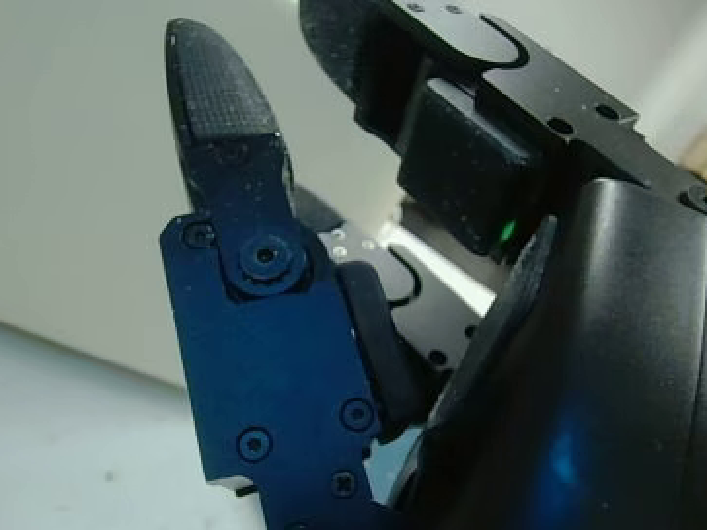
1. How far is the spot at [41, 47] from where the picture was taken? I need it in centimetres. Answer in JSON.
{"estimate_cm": 19.6}
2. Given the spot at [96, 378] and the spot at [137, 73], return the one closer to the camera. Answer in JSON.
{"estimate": "spot at [137, 73]"}
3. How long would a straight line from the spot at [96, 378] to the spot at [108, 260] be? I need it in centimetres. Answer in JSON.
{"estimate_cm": 4.7}
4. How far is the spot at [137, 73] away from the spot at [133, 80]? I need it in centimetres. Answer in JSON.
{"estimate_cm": 0.3}
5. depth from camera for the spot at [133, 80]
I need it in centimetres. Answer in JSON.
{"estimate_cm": 20.3}
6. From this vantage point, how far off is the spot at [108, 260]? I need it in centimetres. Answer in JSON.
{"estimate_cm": 23.1}
